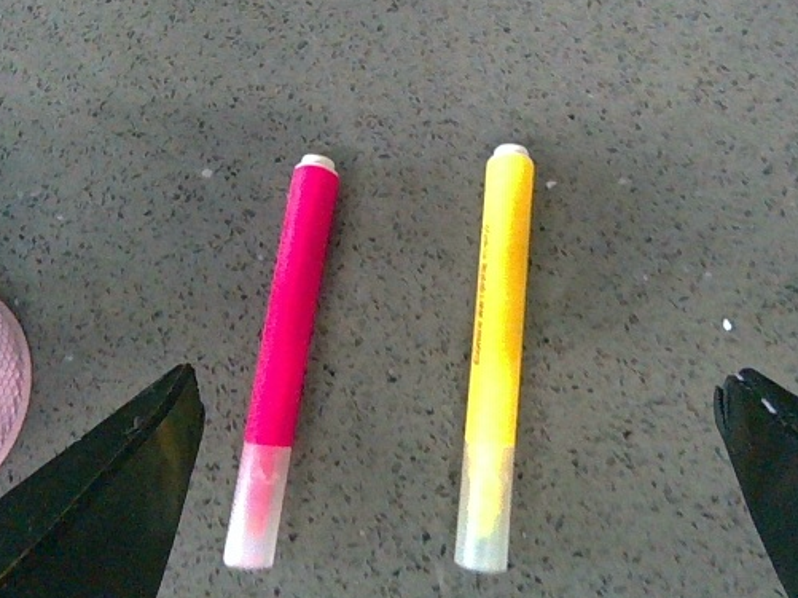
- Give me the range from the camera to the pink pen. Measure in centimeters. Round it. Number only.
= 20
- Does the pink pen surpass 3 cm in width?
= no
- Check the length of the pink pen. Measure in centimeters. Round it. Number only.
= 13
